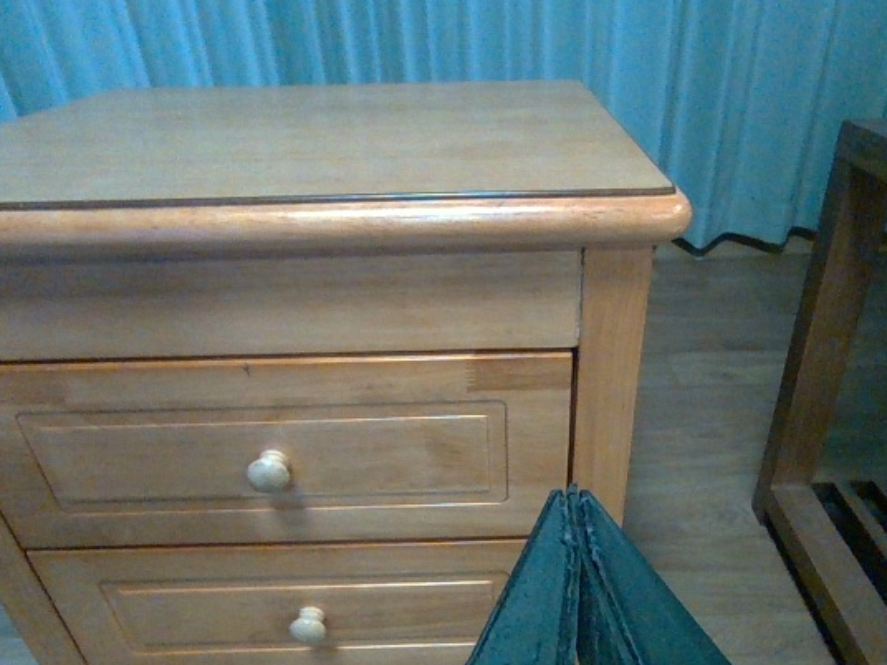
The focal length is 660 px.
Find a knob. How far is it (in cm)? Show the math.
Pixel: (270, 473)
Edges: (247, 471), (290, 471)
Size in the image = 290 − 247 = 43 px
Real size ≈ 2.5 cm
Distance = focal length × real size ÷ size in the image = 660 × 2.5 ÷ 43 = 38.4 cm
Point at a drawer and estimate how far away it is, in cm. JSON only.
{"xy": [129, 454], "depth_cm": 40.3}
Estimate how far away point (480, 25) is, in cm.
127.5
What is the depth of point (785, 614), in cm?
69.3
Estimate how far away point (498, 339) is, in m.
0.37
